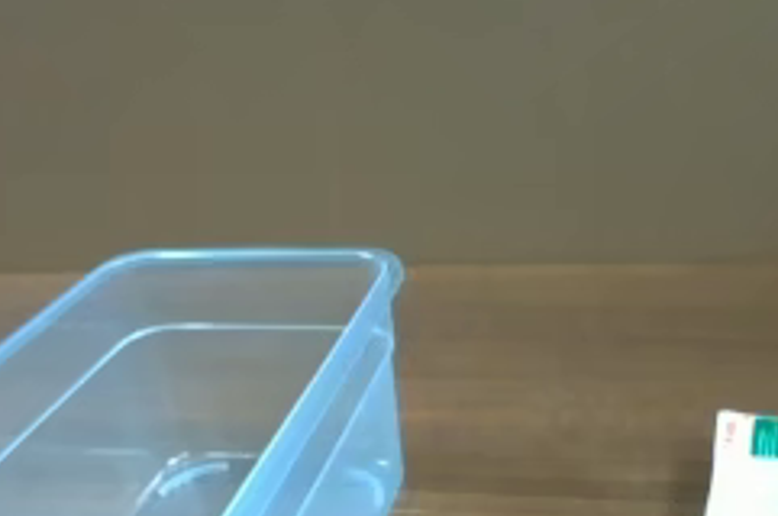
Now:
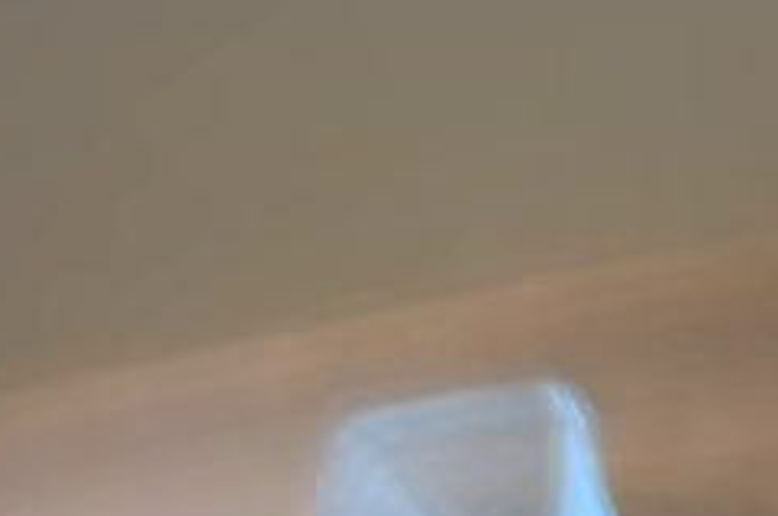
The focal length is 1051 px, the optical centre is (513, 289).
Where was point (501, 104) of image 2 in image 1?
[396, 44]
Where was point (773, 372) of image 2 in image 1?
[616, 365]
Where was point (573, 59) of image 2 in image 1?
[482, 9]
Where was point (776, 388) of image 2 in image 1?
[616, 378]
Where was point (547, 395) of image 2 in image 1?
[359, 255]
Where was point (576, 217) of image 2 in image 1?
[442, 200]
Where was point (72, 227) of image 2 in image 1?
out of view
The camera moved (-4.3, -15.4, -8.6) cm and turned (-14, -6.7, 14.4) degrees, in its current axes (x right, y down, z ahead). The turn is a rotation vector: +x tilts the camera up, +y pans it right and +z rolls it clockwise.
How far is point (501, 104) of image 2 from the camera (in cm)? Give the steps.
Match in image 1: (396, 44)
Lens distortion: small
Corrected for the turn = (396, 44) rotated by (14, 6.7, -14.4) degrees = (418, -217)
Parallax in y = -217 - 104 = -321 px
Pixels from centre = -217 - 289 = -506 px
Depth = (focal length * move down - pixels from centre * move ahead) / parallax = (1051 * (-15.4) - (-506) * (-8.6)) / (-321) = (-16185.4 - 4351.6) / (-321) = -20537 / (-321) = 64.0 cm
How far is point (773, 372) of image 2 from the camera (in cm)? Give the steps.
Match in image 1: (616, 365)
Lens distortion: small
Corrected for the turn = (616, 365) rotated by (14, 6.7, -14.4) degrees = (727, 63)
Parallax in y = 63 - 372 = -309 px
Pixels from centre = 63 - 289 = -226 px
Depth = (focal length * move down - pixels from centre * move ahead) / parallax = (1051 * (-15.4) - (-226) * (-8.6)) / (-309) = (-16185.4 - 1943.6) / (-309) = -18129 / (-309) = 58.7 cm
